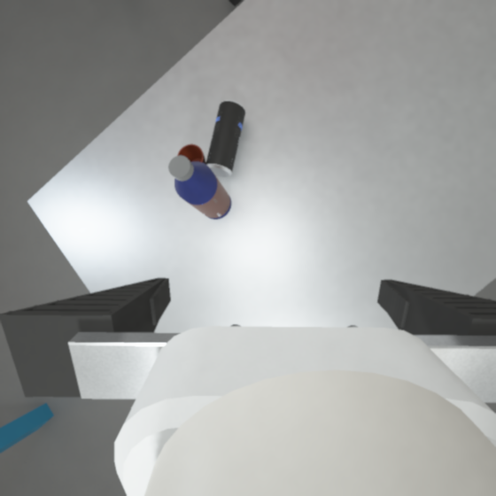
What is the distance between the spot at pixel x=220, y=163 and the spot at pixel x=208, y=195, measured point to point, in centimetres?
11.3
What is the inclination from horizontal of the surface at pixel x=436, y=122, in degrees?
0
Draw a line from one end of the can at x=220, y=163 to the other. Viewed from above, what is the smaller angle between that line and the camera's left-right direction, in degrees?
78
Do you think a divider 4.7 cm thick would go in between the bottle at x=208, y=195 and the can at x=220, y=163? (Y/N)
N.
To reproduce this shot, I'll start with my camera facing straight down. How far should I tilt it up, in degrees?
10
